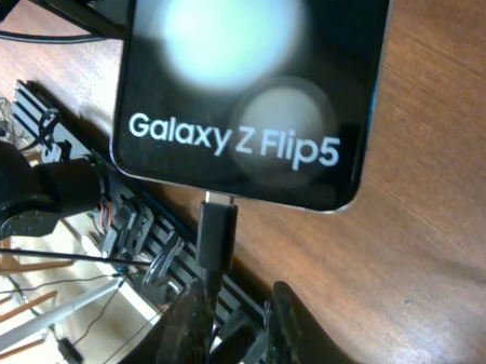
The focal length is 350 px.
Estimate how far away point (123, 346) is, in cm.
182.7
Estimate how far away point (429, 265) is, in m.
0.27
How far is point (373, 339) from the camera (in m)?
0.30
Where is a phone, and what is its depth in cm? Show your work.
Location: (247, 89)
Opposite edges: (122, 60), (375, 96)
Size in pixels = √((375 − 122)² + (96 − 60)²) = 256 px
Physical size ≈ 6.8 cm
Depth = focal length × physical size / size in pixels = 350 × 6.8 / 256 = 9.3 cm
